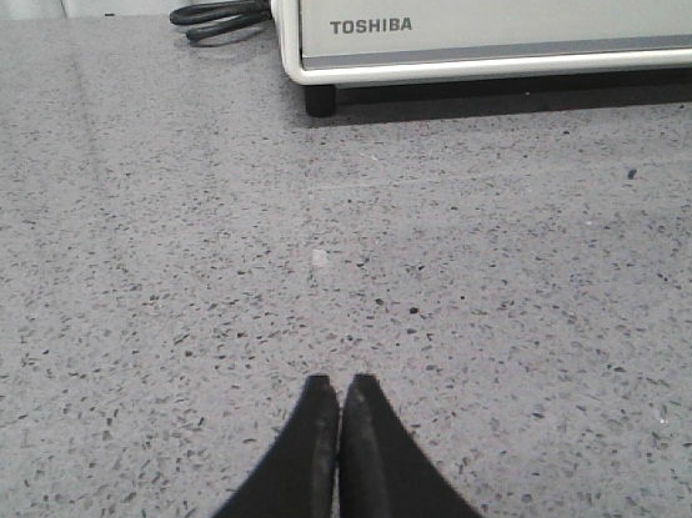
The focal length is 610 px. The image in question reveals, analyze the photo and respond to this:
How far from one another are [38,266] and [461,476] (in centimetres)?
17.3

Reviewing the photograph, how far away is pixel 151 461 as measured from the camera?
0.165 metres

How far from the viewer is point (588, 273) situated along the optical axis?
0.709ft

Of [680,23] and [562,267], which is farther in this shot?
[680,23]

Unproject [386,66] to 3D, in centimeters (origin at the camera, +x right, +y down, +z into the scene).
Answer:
(2.0, -9.6, 30.6)

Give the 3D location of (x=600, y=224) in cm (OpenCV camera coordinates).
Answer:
(9.8, -1.4, 24.0)

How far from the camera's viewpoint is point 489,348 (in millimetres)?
191

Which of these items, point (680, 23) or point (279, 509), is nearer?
point (279, 509)

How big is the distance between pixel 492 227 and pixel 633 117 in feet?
0.424

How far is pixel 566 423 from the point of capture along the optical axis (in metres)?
0.169

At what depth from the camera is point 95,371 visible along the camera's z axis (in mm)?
191

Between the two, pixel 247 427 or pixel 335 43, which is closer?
pixel 247 427

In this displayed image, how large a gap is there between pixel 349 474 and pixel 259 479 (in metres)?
0.016

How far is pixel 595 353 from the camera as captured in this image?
0.614 feet

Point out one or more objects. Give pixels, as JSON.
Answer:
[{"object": "black power cord", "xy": [221, 18]}]

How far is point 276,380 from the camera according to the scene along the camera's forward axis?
0.185m

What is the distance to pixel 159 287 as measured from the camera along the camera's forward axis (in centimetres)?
22.2

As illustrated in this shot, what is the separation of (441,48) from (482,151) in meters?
0.057
